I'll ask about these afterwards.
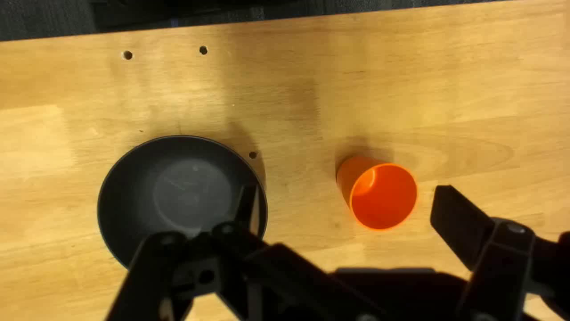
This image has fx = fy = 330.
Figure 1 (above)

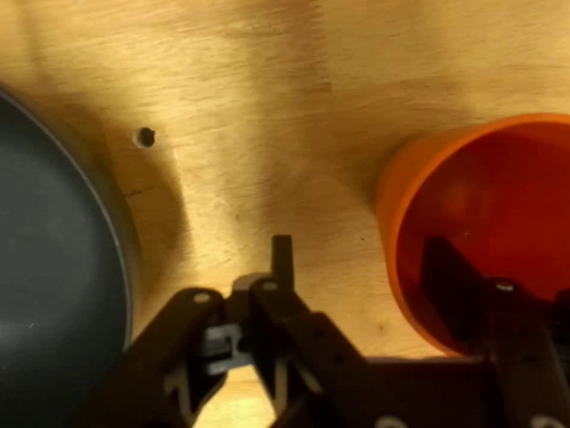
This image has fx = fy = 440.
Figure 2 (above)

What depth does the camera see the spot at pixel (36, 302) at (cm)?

Approximately 22.7 cm.

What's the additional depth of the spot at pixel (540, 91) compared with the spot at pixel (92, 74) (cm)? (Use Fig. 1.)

It's 8.0 cm deeper.

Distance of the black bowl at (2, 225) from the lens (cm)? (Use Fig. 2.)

The depth is 21.8 cm.

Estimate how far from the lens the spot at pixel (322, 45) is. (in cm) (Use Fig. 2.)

Looks like 19.6 cm.

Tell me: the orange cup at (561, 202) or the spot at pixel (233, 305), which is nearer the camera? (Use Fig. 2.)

That would be the spot at pixel (233, 305).

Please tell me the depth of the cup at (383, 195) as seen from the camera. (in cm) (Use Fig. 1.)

Approximately 40.1 cm.

